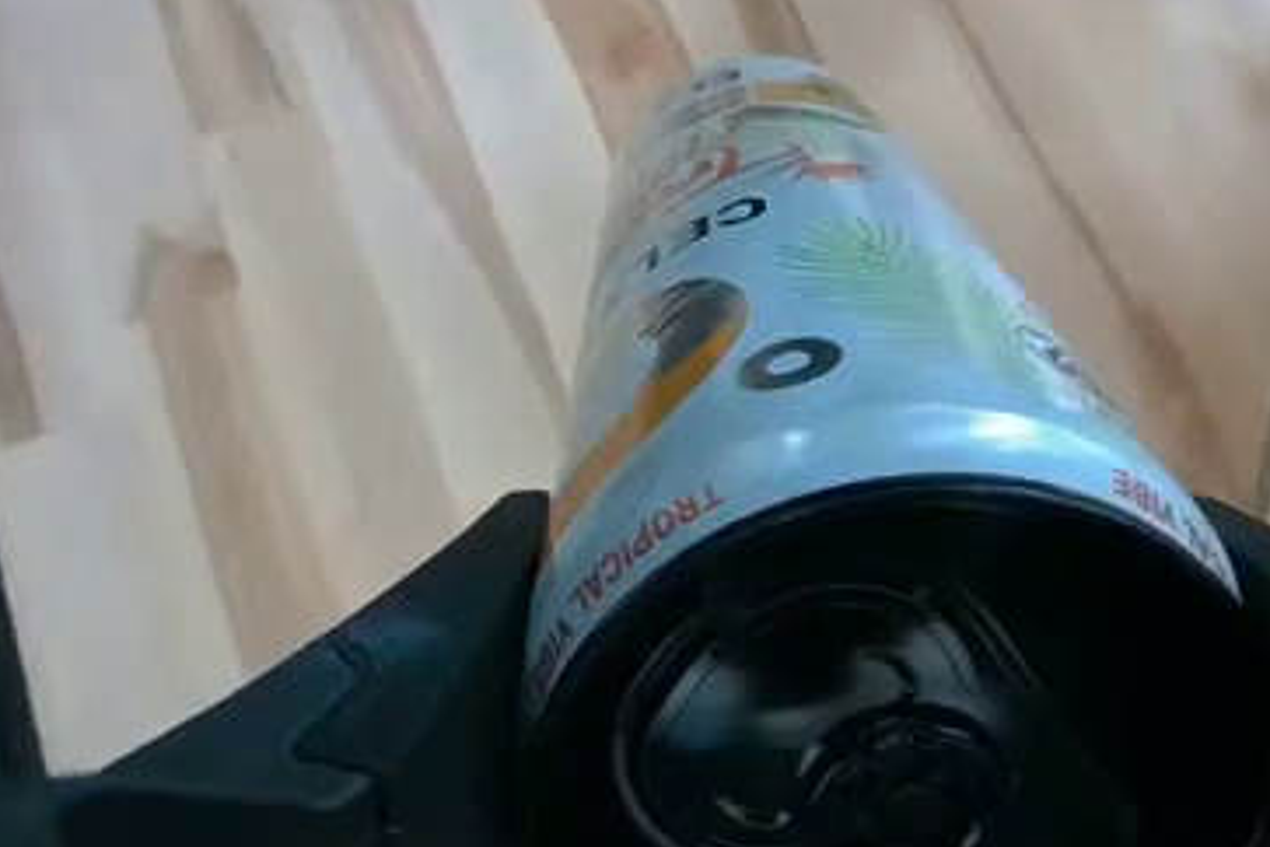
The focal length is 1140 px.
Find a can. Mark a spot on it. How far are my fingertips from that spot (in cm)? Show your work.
Where the fingertips would meet: at (904, 553), depth ≈ 10.9 cm
Can: at (855, 491), depth ≈ 7.3 cm
Forward = object depth - fingertip depth = 7.3 - 10.9 = -3.6 cm
Right of the fingertips ≈ -0.7 cm
Down from the fingertips ≈ -1.0 cm
Total distance = √(forward² + right² + down²) = √((-3.6)² + (-0.7)² + (-1.0)²) = 3.8 cm
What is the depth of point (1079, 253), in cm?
39.8
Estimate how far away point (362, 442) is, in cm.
37.4
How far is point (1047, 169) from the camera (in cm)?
40.8
